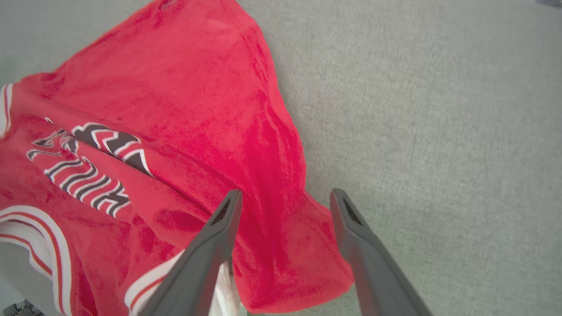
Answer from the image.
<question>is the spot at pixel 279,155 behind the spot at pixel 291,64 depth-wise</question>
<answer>No.</answer>
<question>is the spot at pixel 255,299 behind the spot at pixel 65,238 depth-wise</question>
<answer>No.</answer>
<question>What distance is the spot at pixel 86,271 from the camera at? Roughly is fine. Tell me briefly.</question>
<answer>0.17 m or so.</answer>
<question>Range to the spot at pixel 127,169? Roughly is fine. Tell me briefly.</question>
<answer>Close to 0.16 m.</answer>
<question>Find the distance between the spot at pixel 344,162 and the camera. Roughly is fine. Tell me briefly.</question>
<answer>Estimated at 0.18 m.</answer>
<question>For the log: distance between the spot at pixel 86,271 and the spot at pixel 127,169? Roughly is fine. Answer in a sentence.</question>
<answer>I get 0.10 m.</answer>
